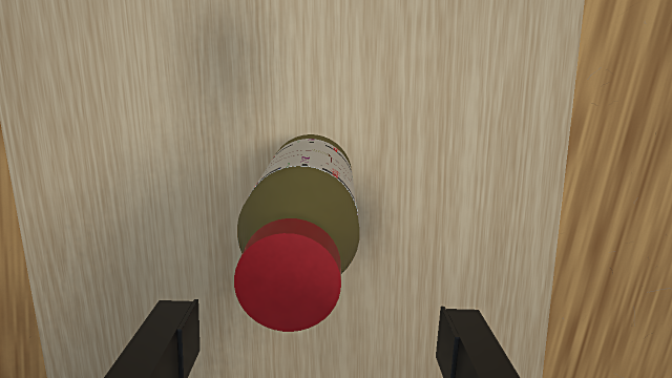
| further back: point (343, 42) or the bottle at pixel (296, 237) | Point (343, 42) |
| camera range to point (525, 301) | 29 cm |
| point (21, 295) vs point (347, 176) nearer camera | Point (347, 176) |
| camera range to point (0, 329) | 29 cm |
